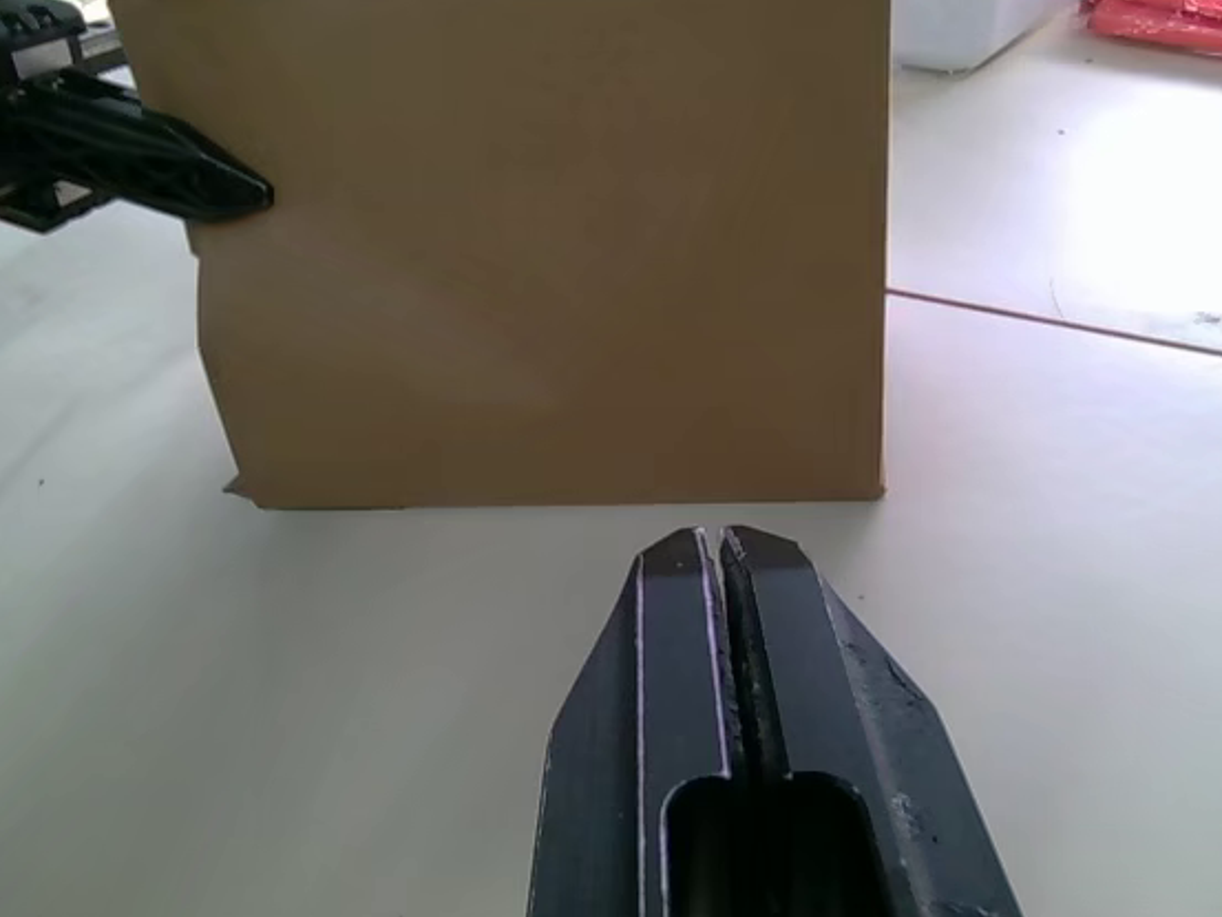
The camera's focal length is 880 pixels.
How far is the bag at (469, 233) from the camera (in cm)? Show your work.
Real span ≈ 19.0 cm
Endpoints: (193, 233), (885, 233)
Apparent span = 885 - 193 = 692 px
Distance from the camera = focal length * real span / apparent span = 880 * 19.0 / 692 = 24.2 cm
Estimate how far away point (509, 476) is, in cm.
26.7
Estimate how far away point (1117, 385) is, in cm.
26.9
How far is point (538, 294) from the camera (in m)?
0.234
